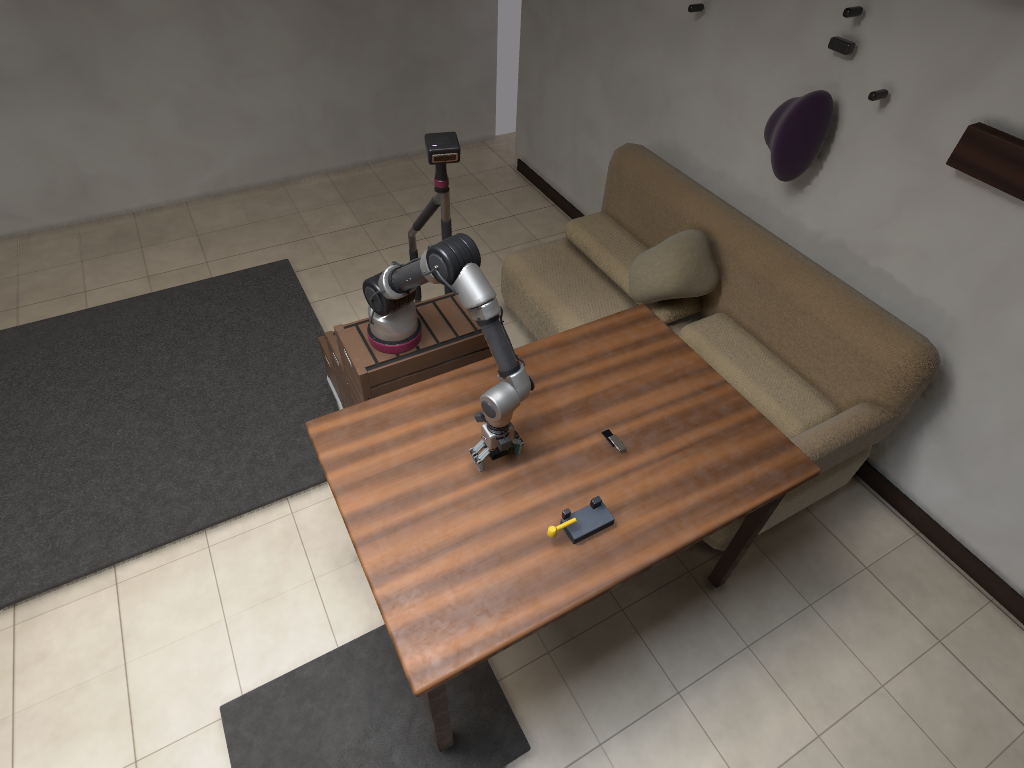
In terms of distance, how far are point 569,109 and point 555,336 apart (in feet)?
7.613

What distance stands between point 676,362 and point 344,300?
2.123 meters

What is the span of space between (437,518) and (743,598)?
4.581ft

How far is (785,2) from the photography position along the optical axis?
2.313m

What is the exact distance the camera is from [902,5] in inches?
77.42

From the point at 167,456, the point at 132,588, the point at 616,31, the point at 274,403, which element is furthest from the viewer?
the point at 616,31

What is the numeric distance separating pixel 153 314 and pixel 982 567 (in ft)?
13.431

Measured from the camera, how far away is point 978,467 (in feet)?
7.379

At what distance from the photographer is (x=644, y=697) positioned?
204.4cm

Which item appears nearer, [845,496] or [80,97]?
[845,496]

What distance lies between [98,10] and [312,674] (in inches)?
143.03

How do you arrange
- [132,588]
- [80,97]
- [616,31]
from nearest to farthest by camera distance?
1. [132,588]
2. [616,31]
3. [80,97]

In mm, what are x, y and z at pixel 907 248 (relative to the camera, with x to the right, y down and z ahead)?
(1480, -507, 2213)

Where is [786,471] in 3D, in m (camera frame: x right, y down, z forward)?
(0.808, 0.258, 1.742)

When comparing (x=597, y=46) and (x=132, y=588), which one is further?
(x=597, y=46)

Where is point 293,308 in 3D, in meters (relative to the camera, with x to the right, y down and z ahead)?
(-1.231, -0.425, 3.331)

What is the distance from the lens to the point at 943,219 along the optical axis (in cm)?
207.2

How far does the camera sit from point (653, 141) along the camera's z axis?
3211 mm

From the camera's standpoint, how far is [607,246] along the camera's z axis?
308.0 centimetres

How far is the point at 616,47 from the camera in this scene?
322.2cm

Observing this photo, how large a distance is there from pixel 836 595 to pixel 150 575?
2666 mm

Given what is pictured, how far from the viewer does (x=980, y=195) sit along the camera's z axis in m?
1.950

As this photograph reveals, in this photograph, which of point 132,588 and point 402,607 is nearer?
point 402,607
